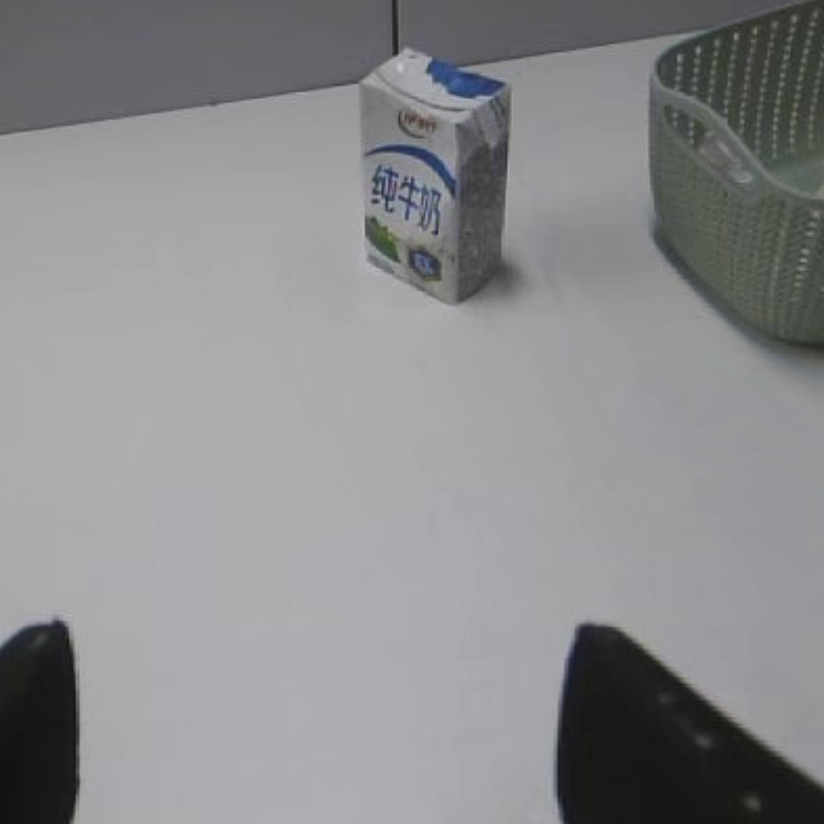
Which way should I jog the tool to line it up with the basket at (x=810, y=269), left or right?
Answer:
The answer is right.
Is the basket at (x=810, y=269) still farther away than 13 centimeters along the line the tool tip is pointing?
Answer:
yep
